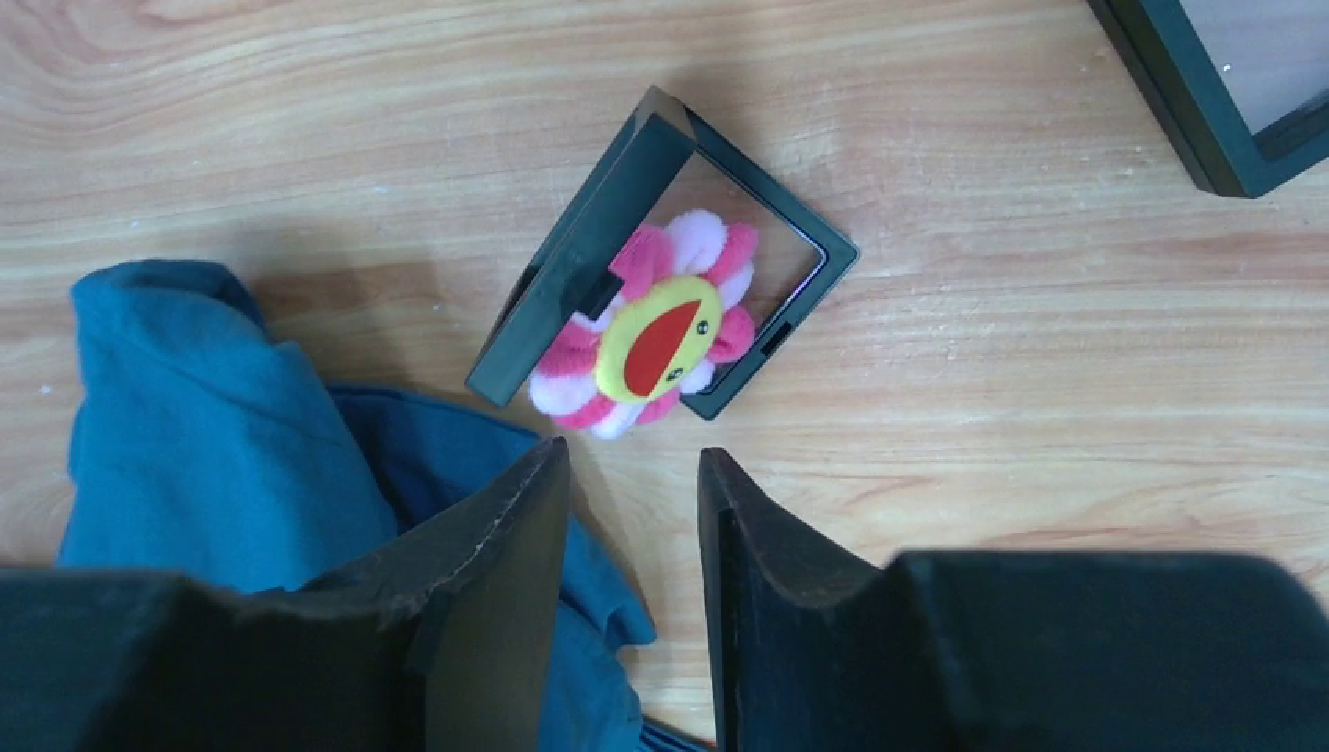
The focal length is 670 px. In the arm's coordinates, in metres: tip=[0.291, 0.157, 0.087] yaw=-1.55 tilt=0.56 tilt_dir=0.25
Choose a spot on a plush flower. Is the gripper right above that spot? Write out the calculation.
Plush flower: pixel (633, 359)
Going straight down, the gripper lands at: (655, 397)
Gap right in the image ≈ -0.004 m
Gap up in the image ≈ 0.014 m
Image right, in the arm's axes = (cos(yaw), sin(yaw)) = (cos(-1.55), sin(-1.55)) = (0.021, -1.000)
Image up, in the arm's axes = (-sin(yaw), cos(yaw)) = (1.000, 0.021)
Move = gap right × image right + gap up × image up = -0.004 × (0.021, -1.000) + 0.014 × (1.000, 0.021) = (0.014, 0.004) m
New position = tip + move = (0.291, 0.157) + (0.014, 0.004) = (0.305, 0.161) m
Distance to move = √(0.014² + 0.004²) = 0.015 m
Lined up (within 0.02 m)? 0.015 < 0.02, so yes
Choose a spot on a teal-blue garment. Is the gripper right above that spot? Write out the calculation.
Teal-blue garment: pixel (251, 470)
Going straight down, the gripper lands at: (655, 397)
Gap right in the image ≈ -0.096 m
Gap up in the image ≈ -0.010 m
Image right, in the arm's axes = (cos(yaw), sin(yaw)) = (cos(-1.55), sin(-1.55)) = (0.021, -1.000)
Image up, in the arm's axes = (-sin(yaw), cos(yaw)) = (1.000, 0.021)
Move = gap right × image right + gap up × image up = -0.096 × (0.021, -1.000) + (-0.010) × (1.000, 0.021) = (-0.012, 0.096) m
New position = tip + move = (0.291, 0.157) + (-0.012, 0.096) = (0.279, 0.253) m
Distance to move = √((-0.012)² + 0.096²) = 0.097 m
Lined up (within 0.02 m)? 0.097 ≥ 0.02, so no
